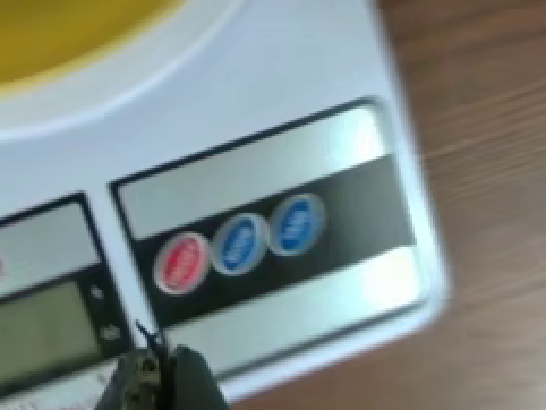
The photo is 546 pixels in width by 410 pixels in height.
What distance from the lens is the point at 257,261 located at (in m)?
0.181

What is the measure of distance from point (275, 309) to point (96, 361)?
0.045 metres

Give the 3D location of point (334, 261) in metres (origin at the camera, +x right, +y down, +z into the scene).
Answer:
(0.014, 0.014, 0.187)

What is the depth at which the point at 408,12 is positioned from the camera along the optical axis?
204 mm

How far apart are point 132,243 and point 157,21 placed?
7.8 centimetres

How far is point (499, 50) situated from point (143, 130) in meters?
0.106

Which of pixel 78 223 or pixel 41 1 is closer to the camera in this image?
pixel 41 1

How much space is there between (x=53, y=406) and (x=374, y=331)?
0.081m

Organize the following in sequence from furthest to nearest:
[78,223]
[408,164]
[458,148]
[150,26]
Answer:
[458,148]
[408,164]
[78,223]
[150,26]

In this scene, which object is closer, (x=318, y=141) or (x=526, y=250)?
(x=318, y=141)

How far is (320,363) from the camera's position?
0.192 meters

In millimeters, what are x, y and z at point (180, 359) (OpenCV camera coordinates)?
(-11, 18, 91)

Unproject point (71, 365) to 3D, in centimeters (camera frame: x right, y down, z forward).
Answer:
(-4.8, 3.8, 17.5)

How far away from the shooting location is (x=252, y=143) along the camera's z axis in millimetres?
175

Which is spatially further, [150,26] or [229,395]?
[229,395]

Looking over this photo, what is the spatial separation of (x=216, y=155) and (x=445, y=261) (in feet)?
0.254

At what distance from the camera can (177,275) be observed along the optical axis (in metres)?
0.177

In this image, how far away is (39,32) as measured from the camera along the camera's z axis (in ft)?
0.425

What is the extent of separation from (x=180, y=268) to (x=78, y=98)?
0.160 feet

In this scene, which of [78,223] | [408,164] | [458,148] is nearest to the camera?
[78,223]

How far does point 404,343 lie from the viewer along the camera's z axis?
21.3cm

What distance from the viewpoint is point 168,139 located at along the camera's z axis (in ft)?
0.555

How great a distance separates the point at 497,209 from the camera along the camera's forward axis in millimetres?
216
